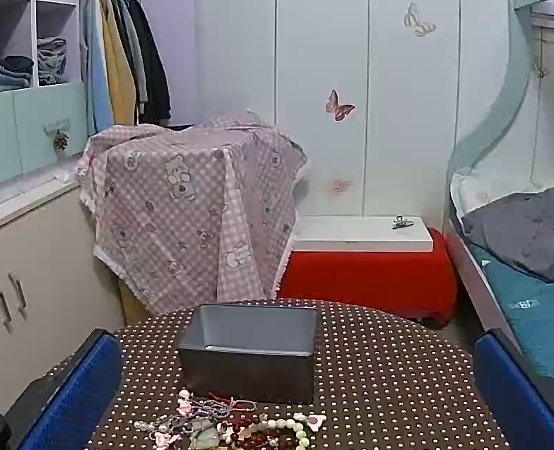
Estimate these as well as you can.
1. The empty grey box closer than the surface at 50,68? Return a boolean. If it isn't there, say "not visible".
true
